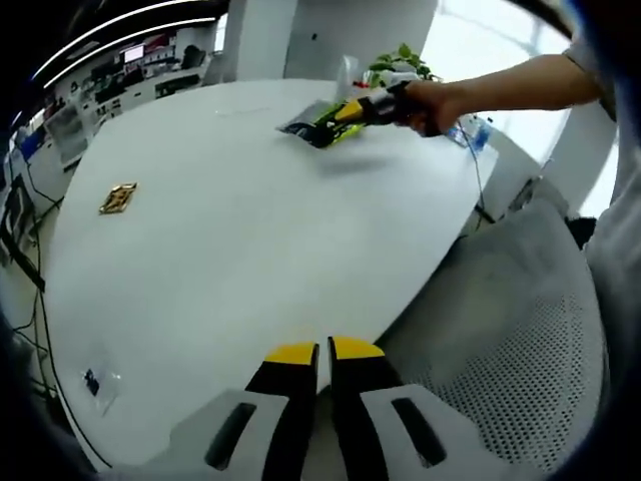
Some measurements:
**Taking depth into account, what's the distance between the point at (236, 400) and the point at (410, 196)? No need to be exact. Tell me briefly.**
Best guess: 344 millimeters.

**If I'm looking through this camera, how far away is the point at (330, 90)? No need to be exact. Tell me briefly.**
Roughly 840 millimeters.

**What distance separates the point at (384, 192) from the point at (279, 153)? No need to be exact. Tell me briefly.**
Somewhere around 183 millimeters.

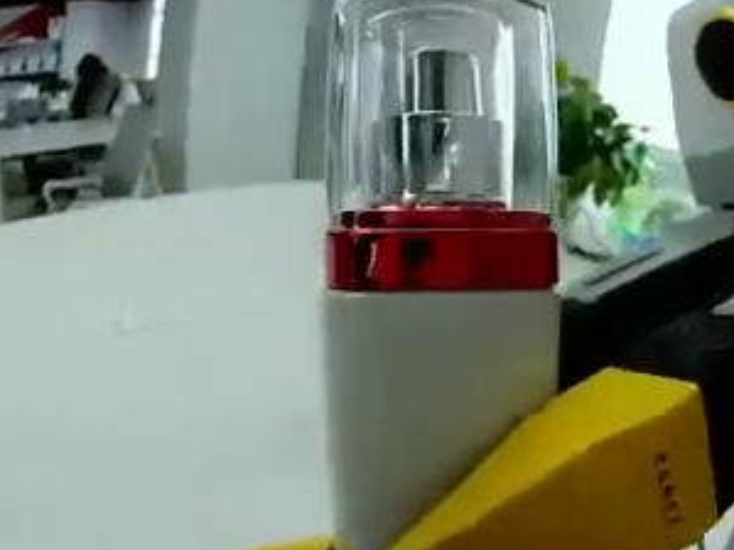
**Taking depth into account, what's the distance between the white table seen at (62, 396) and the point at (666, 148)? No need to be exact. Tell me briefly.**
Best guess: 2367 millimeters.

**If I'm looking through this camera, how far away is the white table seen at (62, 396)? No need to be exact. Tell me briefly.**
Roughly 422 millimeters.

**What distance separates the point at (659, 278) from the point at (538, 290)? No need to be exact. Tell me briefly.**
Somewhere around 61 millimeters.

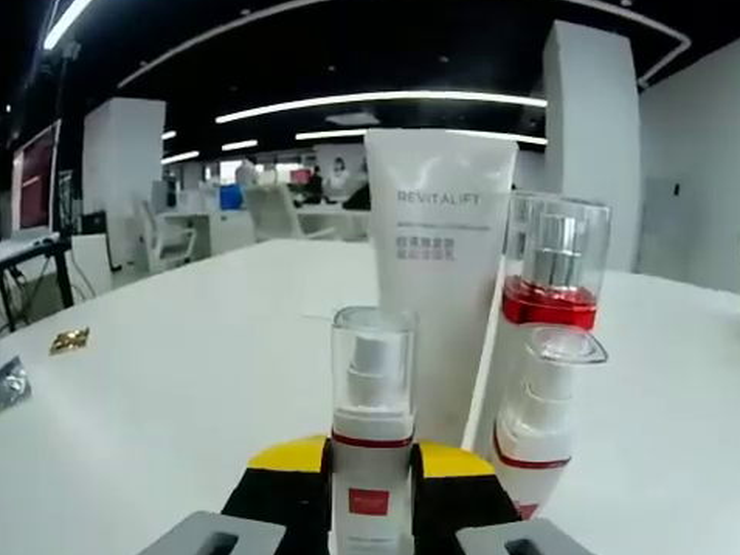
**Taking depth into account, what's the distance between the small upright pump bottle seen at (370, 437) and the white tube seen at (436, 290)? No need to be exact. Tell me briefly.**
Best guess: 59 millimeters.

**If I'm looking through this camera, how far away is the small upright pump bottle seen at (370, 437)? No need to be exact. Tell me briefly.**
Roughly 93 millimeters.

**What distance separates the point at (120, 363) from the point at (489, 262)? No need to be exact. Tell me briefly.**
Somewhere around 366 millimeters.

